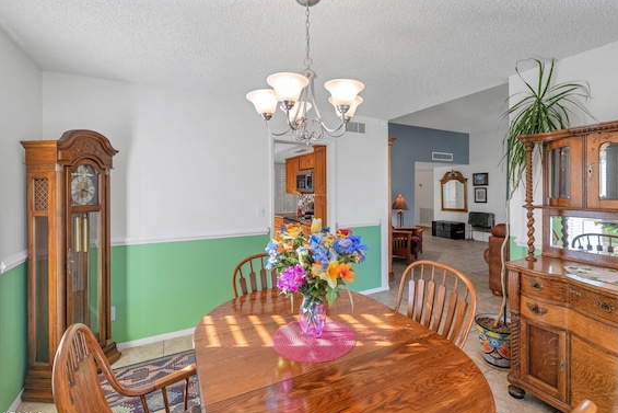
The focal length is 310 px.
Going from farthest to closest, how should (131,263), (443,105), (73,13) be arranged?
(443,105), (131,263), (73,13)

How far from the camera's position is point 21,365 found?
2167 millimetres

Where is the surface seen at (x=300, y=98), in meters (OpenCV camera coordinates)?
(-0.05, -0.61, 1.75)

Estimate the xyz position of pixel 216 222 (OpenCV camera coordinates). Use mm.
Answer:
(-950, 167, 3231)

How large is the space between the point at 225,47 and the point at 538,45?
2189mm

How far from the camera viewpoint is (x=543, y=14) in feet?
5.87

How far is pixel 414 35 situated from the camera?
6.66 feet

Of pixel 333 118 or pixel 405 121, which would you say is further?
pixel 405 121

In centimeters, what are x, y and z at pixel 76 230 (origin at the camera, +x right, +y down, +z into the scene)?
(-176, 18, 240)

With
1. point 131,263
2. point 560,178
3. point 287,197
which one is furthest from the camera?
point 287,197

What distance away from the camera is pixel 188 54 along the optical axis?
2.29 m

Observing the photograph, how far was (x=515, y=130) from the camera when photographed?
7.98 ft

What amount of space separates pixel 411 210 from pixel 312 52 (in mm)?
5473

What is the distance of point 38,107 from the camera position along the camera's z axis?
2513 millimetres

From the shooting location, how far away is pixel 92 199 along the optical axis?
8.30 ft

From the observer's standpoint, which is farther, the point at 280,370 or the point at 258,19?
the point at 258,19

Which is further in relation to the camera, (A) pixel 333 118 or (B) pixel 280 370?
(A) pixel 333 118

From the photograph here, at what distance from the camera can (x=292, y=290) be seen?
132 centimetres

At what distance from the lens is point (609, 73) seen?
216 cm

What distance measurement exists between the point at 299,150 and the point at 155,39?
437 centimetres

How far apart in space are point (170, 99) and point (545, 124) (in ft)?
10.7

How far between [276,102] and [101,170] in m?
1.71

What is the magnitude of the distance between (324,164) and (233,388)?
3.24m
